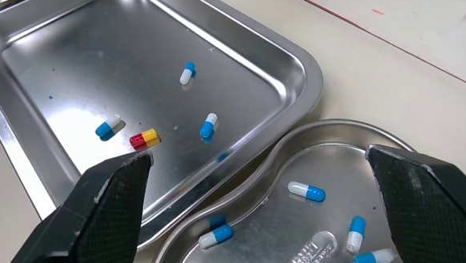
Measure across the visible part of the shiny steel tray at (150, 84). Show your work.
Physical size ~ 20.8 cm
Edge pixels: (11, 159), (262, 26)
Size in pixels = sqrt((262 - 11)**2 + (159 - 26)**2) = 284 px
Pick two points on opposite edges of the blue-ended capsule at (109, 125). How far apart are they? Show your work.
Physical size ~ 2.1 cm
Edge pixels: (99, 136), (119, 117)
Size in pixels = sqrt((119 - 99)**2 + (136 - 117)**2) = 28 px
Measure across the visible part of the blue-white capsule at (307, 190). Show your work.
Physical size ~ 2.3 cm
Edge pixels: (288, 184), (325, 197)
Size in pixels = sqrt((325 - 288)**2 + (197 - 184)**2) = 39 px
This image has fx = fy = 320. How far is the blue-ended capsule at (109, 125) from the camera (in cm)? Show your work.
Depth = focal length * physical size / size in pixels = 320 * 2.1 / 28 = 24.0 cm
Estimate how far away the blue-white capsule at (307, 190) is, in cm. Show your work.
Depth = focal length * physical size / size in pixels = 320 * 2.3 / 39 = 18.9 cm
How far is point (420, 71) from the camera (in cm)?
24.1
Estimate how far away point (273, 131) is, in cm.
20.0
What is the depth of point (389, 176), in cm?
8.8
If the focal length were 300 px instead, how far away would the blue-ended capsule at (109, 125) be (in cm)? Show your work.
Depth = focal length * physical size / size in pixels = 300 * 2.1 / 28 = 22.5 cm
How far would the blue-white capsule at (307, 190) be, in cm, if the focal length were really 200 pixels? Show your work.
Depth = focal length * physical size / size in pixels = 200 * 2.3 / 39 = 11.8 cm
